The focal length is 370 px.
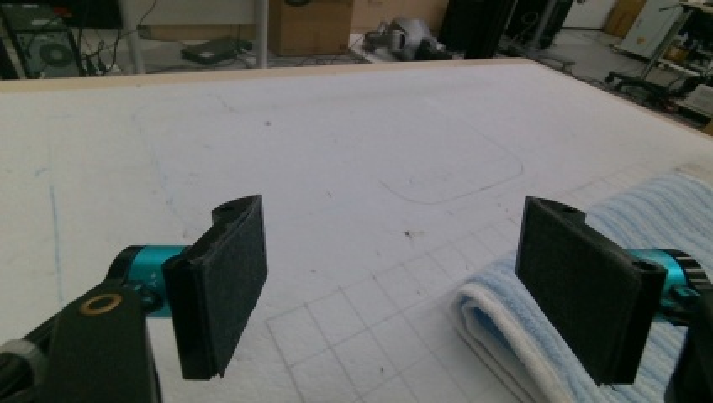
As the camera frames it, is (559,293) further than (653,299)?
Yes

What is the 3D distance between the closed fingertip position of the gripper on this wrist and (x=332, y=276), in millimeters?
88

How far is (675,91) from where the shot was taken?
275.2 cm

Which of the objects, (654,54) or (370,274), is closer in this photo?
(370,274)

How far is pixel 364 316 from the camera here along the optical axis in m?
0.172

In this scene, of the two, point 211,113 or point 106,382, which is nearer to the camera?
point 106,382

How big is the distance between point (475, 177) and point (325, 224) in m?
0.139

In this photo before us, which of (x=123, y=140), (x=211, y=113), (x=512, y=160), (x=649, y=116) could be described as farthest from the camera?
(x=649, y=116)

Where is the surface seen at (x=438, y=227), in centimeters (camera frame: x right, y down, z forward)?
(5.2, 1.7, 23.3)

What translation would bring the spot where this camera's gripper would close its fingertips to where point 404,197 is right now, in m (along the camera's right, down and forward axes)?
(0.023, -0.005, 0.142)

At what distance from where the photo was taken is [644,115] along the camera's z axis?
0.503 m

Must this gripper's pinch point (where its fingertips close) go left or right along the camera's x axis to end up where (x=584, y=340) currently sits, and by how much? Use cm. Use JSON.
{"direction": "right", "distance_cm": 3.9}

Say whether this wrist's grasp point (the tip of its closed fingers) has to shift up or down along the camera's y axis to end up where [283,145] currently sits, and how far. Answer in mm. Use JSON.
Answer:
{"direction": "up", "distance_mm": 45}

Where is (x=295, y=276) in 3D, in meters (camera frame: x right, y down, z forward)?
(-0.031, 0.038, 0.184)

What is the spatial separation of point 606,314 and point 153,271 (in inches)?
3.56

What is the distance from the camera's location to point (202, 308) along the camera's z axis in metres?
0.066

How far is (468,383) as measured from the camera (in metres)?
0.155

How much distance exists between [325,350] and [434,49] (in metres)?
2.452

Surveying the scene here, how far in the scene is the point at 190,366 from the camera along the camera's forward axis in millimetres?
68

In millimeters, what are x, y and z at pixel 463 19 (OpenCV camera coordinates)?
(792, -1359, 2701)

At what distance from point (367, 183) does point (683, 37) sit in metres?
4.445

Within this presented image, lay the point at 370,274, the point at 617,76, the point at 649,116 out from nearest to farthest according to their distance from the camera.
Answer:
the point at 370,274 < the point at 649,116 < the point at 617,76

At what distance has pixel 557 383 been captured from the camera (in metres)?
0.143

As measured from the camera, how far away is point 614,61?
3.465m

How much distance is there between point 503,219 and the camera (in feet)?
0.831

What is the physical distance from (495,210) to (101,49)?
83.13 inches

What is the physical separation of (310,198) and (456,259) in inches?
3.83
